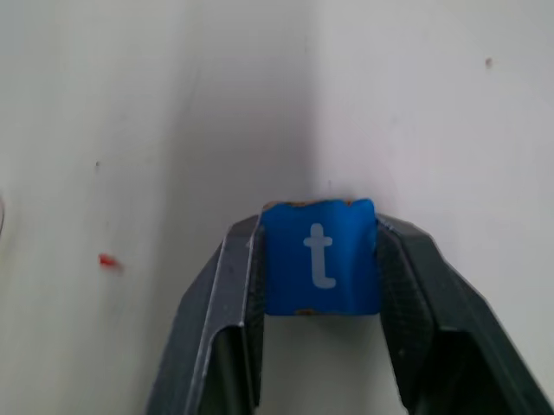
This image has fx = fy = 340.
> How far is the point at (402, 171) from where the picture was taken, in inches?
4.2
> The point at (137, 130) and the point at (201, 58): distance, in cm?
3.5
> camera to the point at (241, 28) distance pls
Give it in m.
0.123
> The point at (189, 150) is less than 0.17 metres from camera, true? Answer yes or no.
Yes.
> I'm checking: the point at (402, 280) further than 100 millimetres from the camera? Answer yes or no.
No.
